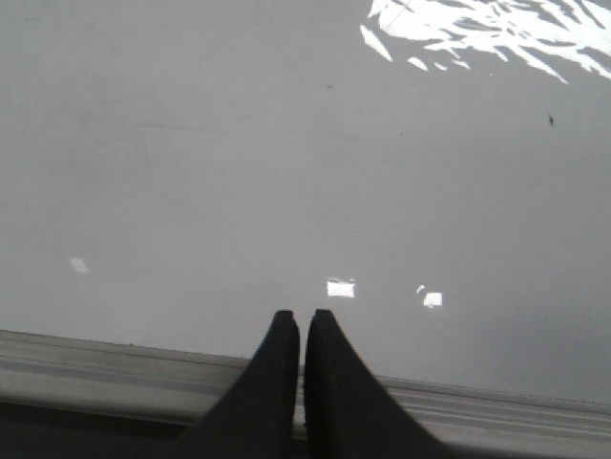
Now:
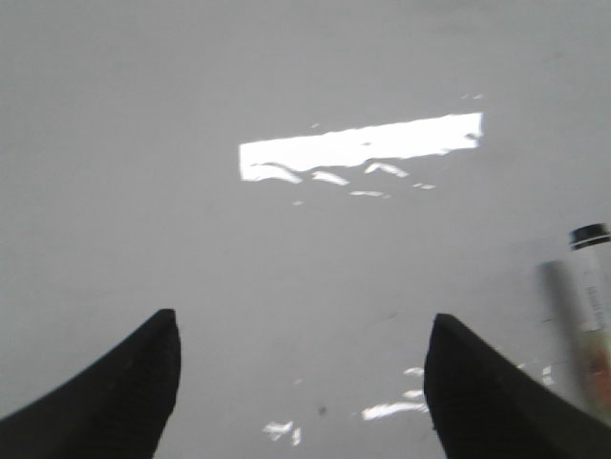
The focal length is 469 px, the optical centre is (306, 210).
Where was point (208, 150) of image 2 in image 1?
out of view
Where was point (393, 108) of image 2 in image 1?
out of view
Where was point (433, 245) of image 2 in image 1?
out of view
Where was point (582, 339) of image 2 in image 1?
out of view
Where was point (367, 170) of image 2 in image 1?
out of view
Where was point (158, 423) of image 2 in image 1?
on the gripper
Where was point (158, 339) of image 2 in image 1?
on the gripper
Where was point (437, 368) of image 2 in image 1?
on the gripper
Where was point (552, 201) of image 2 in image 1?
out of view
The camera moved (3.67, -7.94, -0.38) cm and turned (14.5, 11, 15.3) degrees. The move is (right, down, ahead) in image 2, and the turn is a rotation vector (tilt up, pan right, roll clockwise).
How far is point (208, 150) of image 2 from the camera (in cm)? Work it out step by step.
Match in image 1: out of view, so can't triangulate
Estimated depth ≈ 20.0 cm
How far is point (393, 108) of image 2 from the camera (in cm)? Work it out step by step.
Match in image 1: out of view, so can't triangulate
Estimated depth ≈ 22.0 cm
